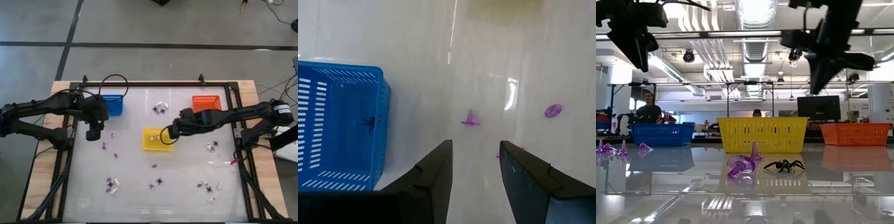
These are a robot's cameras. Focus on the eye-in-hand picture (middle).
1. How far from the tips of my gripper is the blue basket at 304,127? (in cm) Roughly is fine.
My estimate: 25 centimeters.
